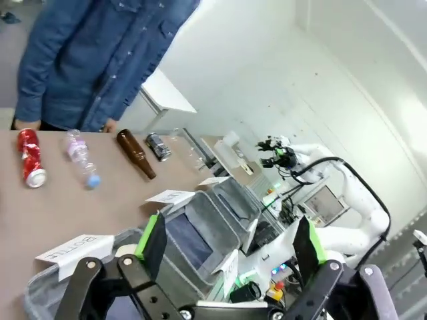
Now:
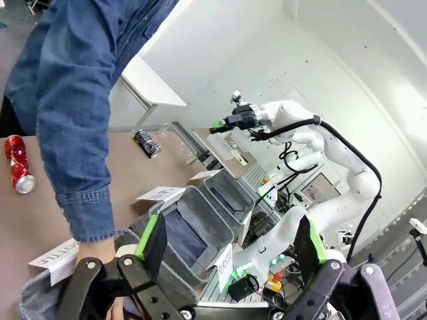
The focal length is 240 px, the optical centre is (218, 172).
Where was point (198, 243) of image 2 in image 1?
[204, 248]
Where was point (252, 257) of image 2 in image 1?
[255, 265]
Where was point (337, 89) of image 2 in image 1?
[345, 102]
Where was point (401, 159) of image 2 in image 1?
[405, 174]
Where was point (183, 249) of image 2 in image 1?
[189, 252]
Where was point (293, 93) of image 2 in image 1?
[301, 105]
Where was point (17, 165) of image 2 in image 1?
[29, 158]
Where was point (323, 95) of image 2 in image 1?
[331, 107]
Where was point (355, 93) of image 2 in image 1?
[363, 107]
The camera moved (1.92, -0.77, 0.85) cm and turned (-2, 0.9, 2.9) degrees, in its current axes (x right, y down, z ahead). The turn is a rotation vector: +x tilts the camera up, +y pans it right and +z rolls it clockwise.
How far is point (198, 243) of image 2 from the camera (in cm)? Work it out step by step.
Match in image 1: (204, 248)
Lens distortion: small
Without the rotation = (204, 248) rotated by (2, -0.9, -2.9) degrees = (204, 240)
Parallax in x = 204 - 198 = 6 px, too small to triangulate
Estimated depth ≈ 76.8 cm
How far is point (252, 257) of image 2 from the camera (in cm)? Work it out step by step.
Match in image 1: (255, 265)
Lens distortion: too large to triangulate
Estimated depth ≈ 94.7 cm
